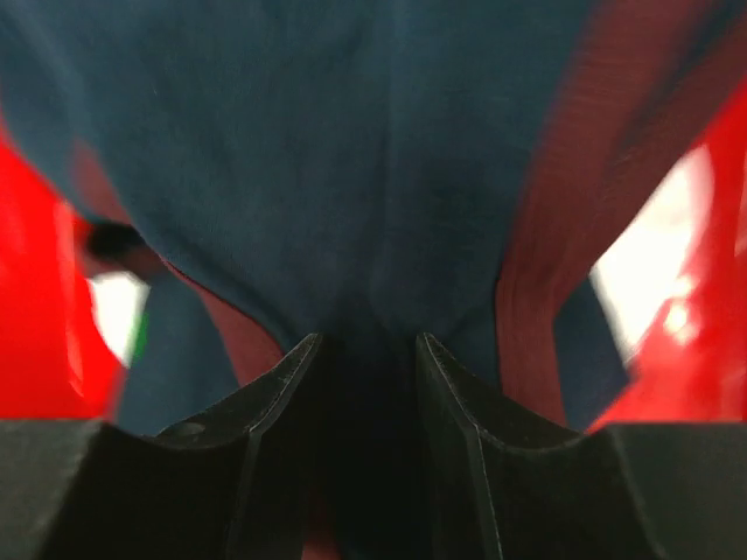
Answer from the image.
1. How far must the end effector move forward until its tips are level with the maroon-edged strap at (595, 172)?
Close to 40mm.
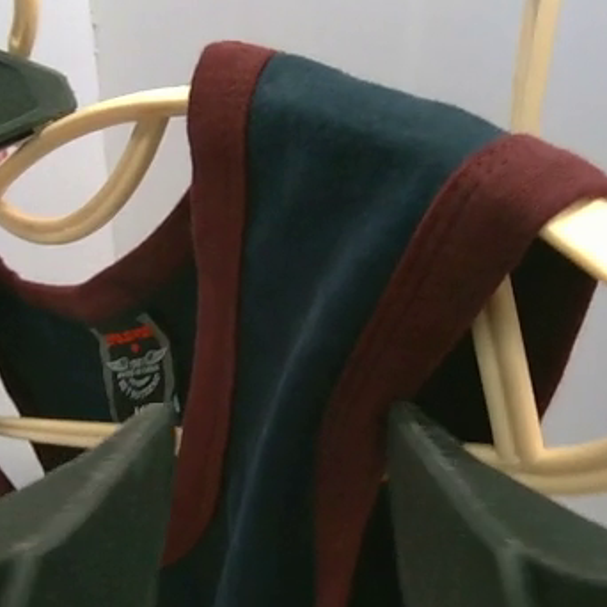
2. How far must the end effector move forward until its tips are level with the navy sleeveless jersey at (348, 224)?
Close to 23mm.
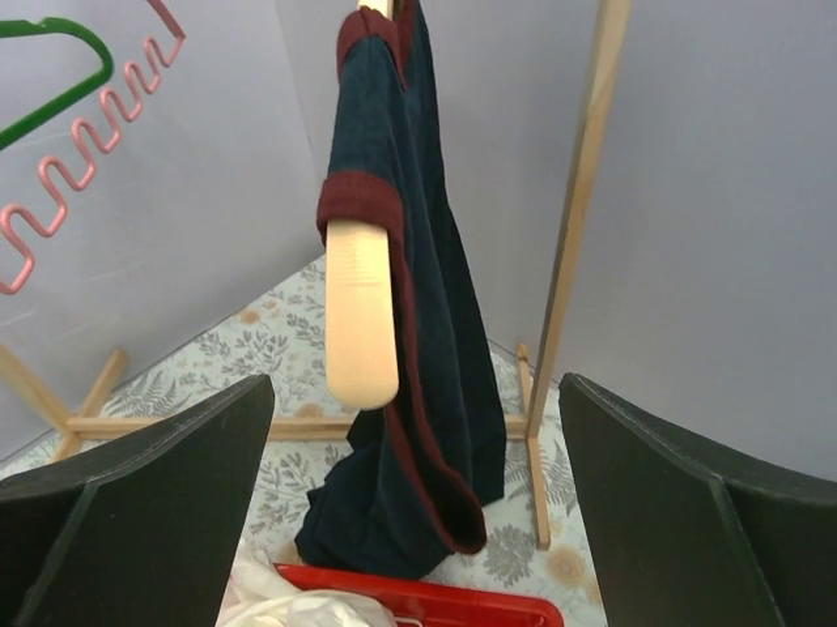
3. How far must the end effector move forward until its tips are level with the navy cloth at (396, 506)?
Close to 55mm.
